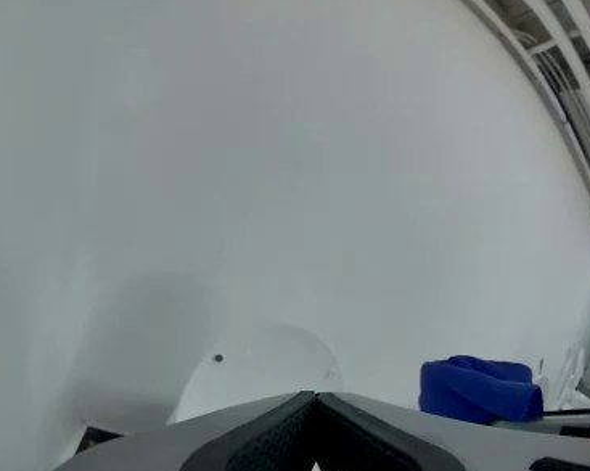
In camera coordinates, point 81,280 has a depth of 59.9 centimeters.
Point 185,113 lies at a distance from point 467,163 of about 112.8 centimeters.
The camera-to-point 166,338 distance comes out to 68.2 centimeters.
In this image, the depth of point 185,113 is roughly 64.5 centimeters.
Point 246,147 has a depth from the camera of 70.4 centimeters.
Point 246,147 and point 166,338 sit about 64.0 centimeters from each other.
